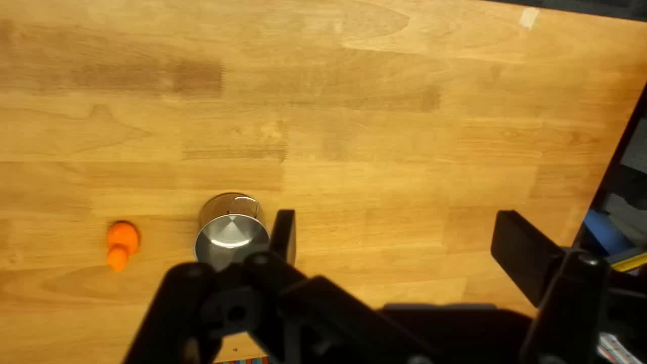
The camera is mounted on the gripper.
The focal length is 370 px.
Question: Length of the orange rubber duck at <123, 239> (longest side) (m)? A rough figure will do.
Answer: 0.06 meters

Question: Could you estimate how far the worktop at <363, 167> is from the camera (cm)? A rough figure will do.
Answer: 54 centimeters

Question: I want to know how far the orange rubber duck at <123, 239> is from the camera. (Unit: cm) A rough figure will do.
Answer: 47 centimeters

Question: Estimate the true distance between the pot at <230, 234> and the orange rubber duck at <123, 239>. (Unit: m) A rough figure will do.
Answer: 0.13 meters

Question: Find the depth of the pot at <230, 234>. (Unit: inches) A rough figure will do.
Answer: 20 inches

